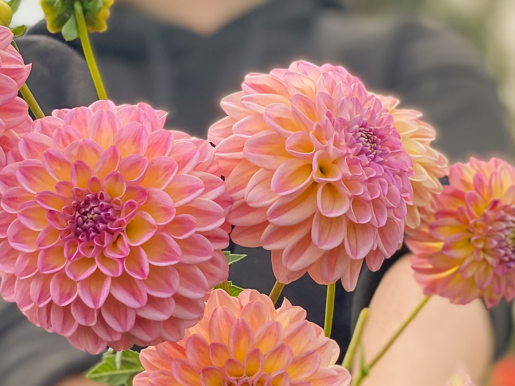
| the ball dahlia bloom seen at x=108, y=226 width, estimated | 10 cm |
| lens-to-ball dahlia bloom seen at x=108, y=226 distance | 62 cm |
